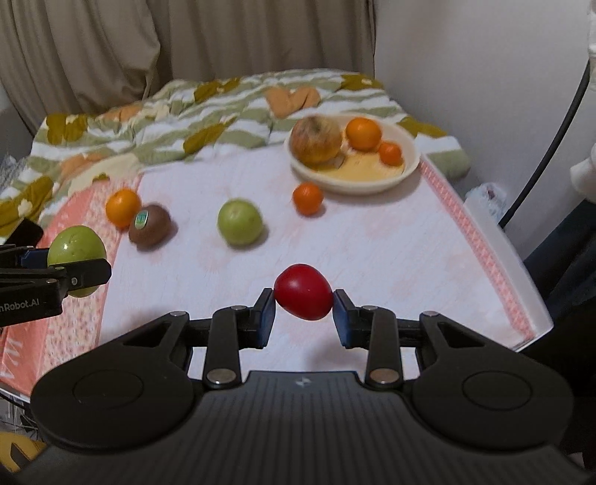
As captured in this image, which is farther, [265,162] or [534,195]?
[534,195]

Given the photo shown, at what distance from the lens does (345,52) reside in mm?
1308

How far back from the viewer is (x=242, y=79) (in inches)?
45.10

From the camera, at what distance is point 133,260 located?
1.021 ft

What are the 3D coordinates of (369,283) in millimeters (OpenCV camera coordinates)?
(70, 52, 280)

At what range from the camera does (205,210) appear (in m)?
0.361

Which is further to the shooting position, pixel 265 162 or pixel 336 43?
pixel 336 43

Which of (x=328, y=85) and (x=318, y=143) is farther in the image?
(x=328, y=85)

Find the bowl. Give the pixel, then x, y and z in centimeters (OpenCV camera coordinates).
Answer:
(410, 163), at (15.7, -9.9, 37.4)

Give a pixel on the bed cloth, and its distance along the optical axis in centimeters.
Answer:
(372, 241), 31.4 centimeters

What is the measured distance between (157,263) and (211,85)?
1.133 meters

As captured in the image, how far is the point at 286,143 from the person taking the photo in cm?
39.3

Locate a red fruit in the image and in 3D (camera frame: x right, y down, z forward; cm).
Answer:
(304,292), at (0.1, 2.9, 13.4)

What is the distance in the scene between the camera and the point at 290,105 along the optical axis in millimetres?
918

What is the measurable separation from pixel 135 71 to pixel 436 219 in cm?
145.5

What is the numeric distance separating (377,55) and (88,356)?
1547 mm

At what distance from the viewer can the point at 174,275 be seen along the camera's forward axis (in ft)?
0.971

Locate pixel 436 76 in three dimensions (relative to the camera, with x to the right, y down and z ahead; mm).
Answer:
(503, -582, 833)

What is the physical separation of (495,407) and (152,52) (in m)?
1.496

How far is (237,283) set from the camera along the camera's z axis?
0.940ft
